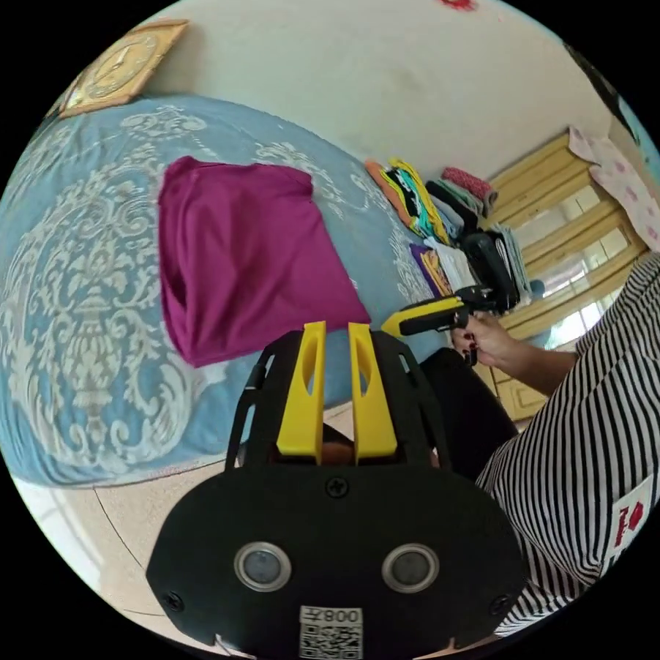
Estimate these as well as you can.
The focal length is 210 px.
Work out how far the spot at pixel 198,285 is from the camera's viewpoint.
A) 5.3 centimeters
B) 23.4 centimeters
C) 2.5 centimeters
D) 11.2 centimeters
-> B
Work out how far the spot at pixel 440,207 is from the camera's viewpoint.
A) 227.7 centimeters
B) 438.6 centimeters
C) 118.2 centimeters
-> C
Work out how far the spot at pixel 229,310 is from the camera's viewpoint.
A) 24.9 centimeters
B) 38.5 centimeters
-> A
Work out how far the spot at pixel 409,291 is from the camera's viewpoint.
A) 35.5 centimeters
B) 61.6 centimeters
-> B
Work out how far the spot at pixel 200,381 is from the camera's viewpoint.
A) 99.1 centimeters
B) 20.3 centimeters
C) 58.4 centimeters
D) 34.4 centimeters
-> B
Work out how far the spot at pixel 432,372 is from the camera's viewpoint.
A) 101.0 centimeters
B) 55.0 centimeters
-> B
